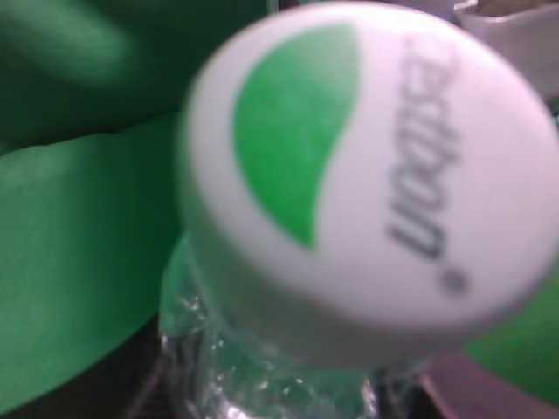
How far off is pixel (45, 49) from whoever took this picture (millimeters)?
Somewhere near 522 mm.

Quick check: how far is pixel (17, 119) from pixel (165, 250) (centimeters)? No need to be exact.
The distance is about 28 cm.

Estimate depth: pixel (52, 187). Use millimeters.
Depth: 557 mm.

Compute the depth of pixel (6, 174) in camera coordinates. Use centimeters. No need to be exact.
The camera is 58 cm from pixel (6, 174).

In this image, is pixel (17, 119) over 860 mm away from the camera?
No

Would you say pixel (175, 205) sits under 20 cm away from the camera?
No

